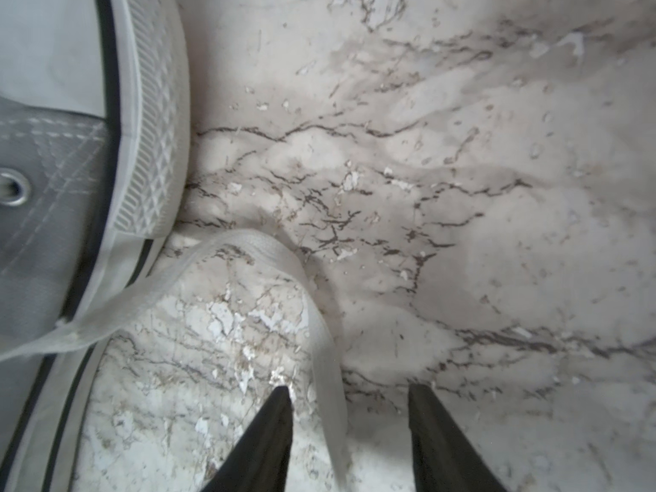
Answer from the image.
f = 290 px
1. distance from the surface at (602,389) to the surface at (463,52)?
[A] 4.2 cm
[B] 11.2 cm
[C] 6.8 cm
B
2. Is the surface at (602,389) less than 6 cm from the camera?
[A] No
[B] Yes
A
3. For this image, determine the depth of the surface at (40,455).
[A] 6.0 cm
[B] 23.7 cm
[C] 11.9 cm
C
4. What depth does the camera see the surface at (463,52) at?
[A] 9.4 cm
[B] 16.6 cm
A
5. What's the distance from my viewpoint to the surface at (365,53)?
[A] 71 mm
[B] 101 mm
B
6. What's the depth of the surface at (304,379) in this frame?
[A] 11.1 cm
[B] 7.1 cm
A
